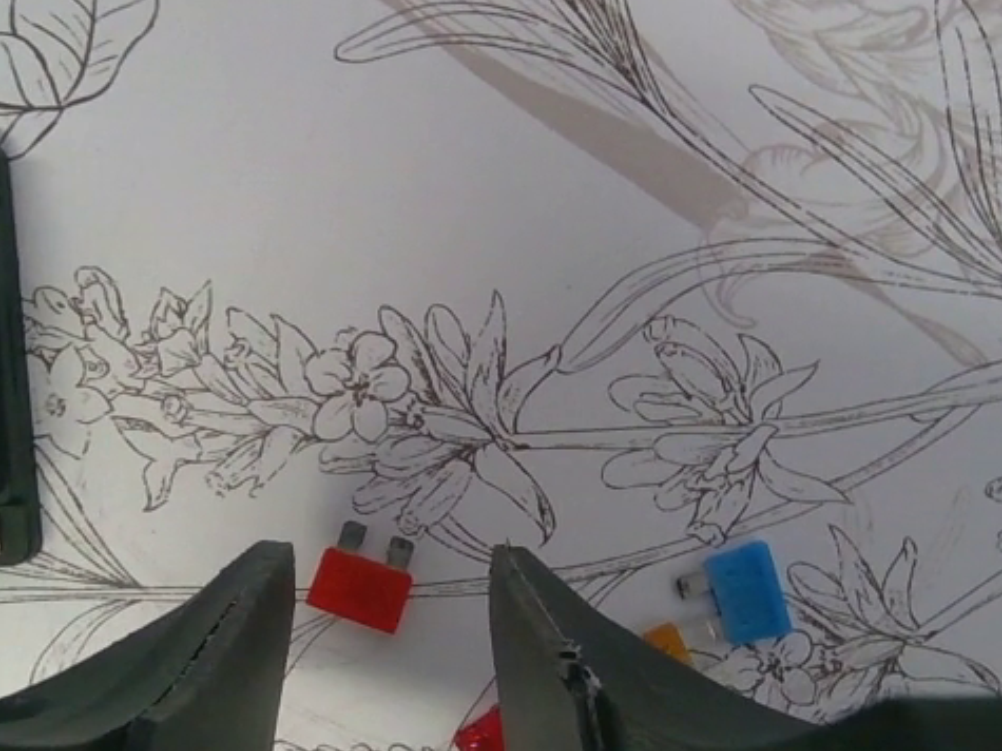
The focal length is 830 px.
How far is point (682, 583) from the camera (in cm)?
16.7
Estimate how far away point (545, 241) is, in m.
0.165
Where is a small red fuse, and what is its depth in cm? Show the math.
Pixel: (357, 587)
Opposite edges: (322, 560), (409, 591)
Span in pixels = √((409 − 322)² + (591 − 560)²) = 92 px
Actual span ≈ 1.8 cm
Distance from the camera = focal length × actual span ÷ span in pixels = 830 × 1.8 ÷ 92 = 16.2 cm
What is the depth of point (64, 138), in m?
0.166
